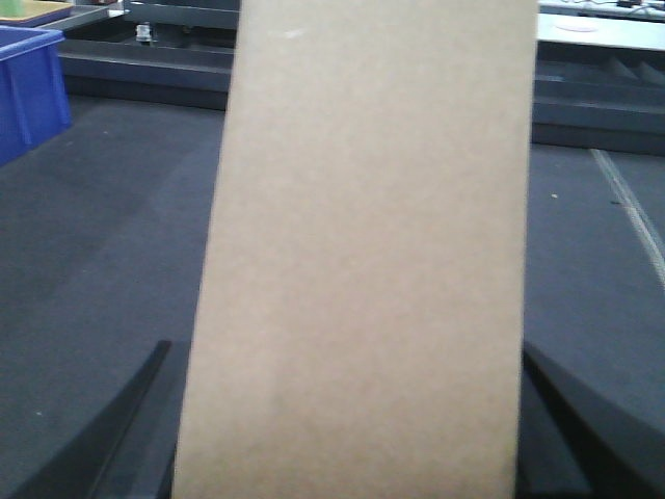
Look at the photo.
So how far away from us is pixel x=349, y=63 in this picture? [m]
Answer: 0.084 m
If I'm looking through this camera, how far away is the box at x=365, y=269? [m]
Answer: 0.082 m
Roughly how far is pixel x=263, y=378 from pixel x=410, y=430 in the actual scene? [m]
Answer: 0.024 m
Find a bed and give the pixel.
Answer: not in this picture
